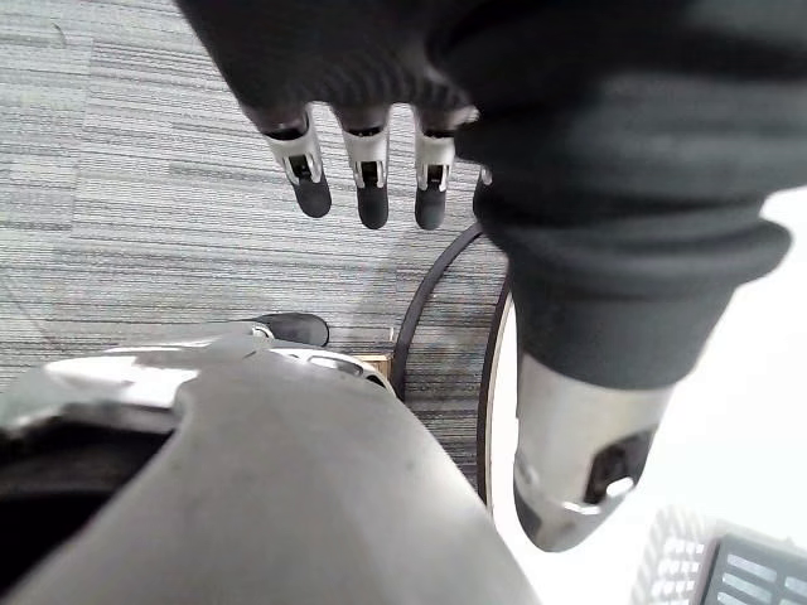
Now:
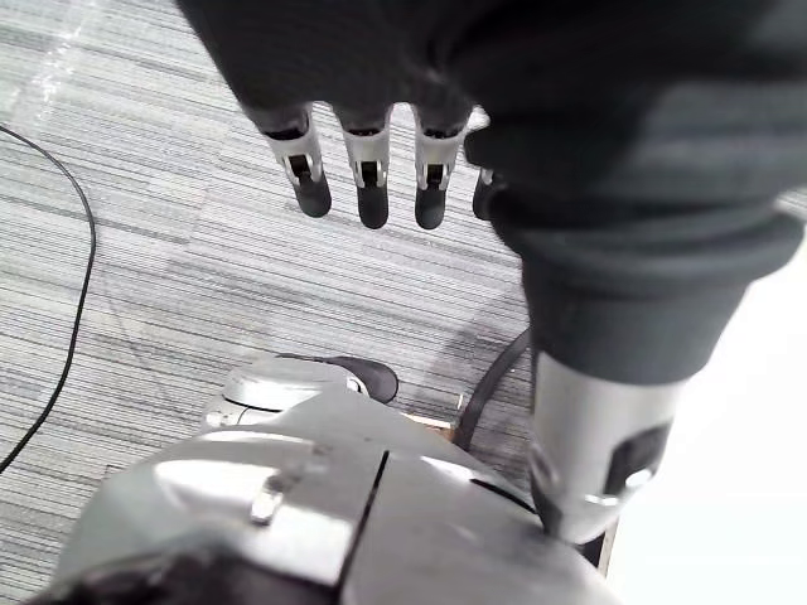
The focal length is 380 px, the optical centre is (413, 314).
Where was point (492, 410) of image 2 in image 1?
[422, 335]
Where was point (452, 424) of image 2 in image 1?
[387, 356]
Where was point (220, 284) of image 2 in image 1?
[117, 265]
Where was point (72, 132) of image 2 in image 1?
out of view
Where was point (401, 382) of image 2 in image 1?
[331, 327]
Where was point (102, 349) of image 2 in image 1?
[7, 356]
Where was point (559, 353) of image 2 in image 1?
on the gripper
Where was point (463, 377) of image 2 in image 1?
[390, 311]
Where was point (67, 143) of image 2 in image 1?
out of view
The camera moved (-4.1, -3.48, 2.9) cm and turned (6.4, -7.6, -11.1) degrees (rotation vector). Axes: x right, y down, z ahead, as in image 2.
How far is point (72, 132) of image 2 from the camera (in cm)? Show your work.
Match in image 1: out of view, so can't triangulate
Estimated depth ≈ 61.2 cm
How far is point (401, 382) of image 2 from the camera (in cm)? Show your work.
Match in image 1: (331, 327)
Lens distortion: small
Without the rotation = (331, 327) rotated by (-6.4, 7.6, 11.1) degrees = (377, 358)
Shift in x = 377 - 401 = -24 px
Pixels from centre = 377 - 413 = -36 px
Depth = (focal length × move right - pixels from centre × move ahead) / shift = (380 × (-4.1) - (-36) × 2.9) / (-24) = (-1558 - (-104.4)) / (-24) = -1453.6 / (-24) = 60.6 cm
